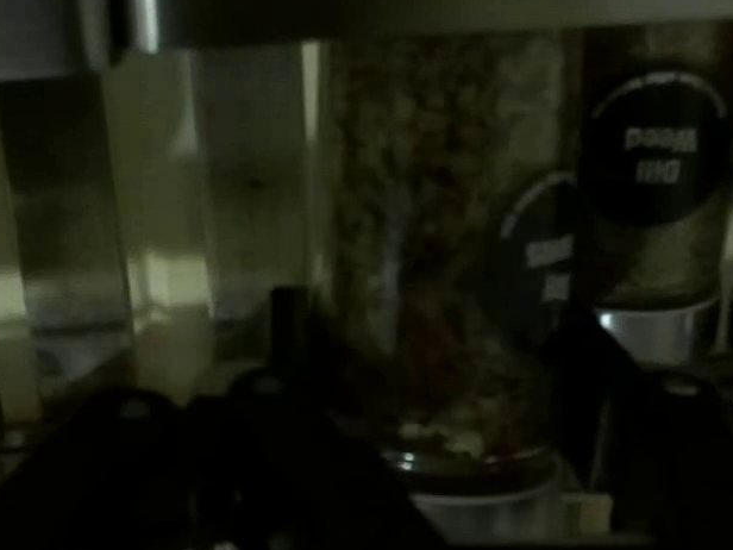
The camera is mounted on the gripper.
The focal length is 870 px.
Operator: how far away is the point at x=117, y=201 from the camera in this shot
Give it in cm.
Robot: 20.9 cm
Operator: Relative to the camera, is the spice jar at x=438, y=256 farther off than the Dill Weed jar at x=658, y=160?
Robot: no
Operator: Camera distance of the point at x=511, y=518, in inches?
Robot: 5.7 in
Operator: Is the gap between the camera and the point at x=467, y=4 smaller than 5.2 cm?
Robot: no
